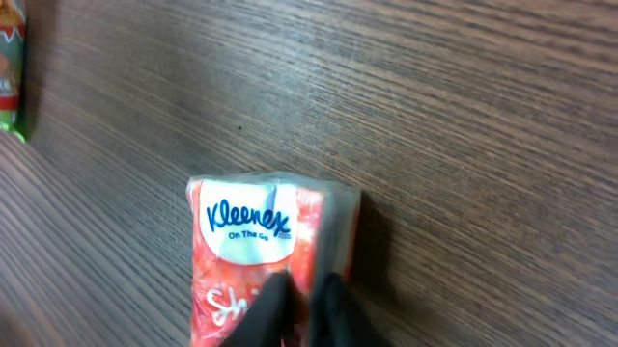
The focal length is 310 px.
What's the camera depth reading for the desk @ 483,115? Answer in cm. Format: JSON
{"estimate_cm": 8.6}
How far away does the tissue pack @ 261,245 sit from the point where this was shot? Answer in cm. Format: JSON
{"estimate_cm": 9.2}
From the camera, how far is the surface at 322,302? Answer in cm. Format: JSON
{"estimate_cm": 8.5}
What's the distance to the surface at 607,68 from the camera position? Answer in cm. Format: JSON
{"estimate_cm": 7.4}
